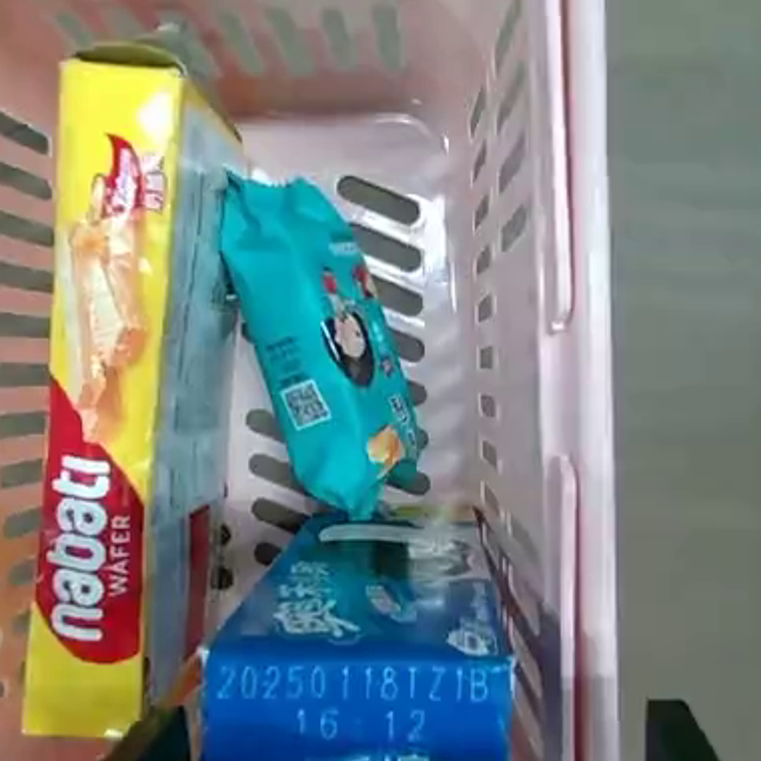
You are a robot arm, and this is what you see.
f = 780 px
lateral offset of the larger yellow packet near <141, 317> from the gripper fingers? Use a full sentence.
The left-right offset of the larger yellow packet near <141, 317> with respect to the end effector is 3.3 inches to the left.
lateral offset of the blue packet near <359, 687> from the gripper fingers? Use a full sentence.
The left-right offset of the blue packet near <359, 687> with respect to the end effector is 0.5 inches to the left.
lateral offset of the slim teal packet near <319, 337> from the gripper fingers? Use a full sentence.
The left-right offset of the slim teal packet near <319, 337> with respect to the end effector is 1.7 inches to the left.
How far ahead of your fingertips is the slim teal packet near <319, 337>, counting only the way the gripper faces? Use a full sentence.
Along the tool axis, the slim teal packet near <319, 337> sits beyond the tool tip by 4.6 inches.
Give me the fingertip distance to the basket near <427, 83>. Use a full sentence.
Right now, the basket is 8.9 inches from the gripper tips.
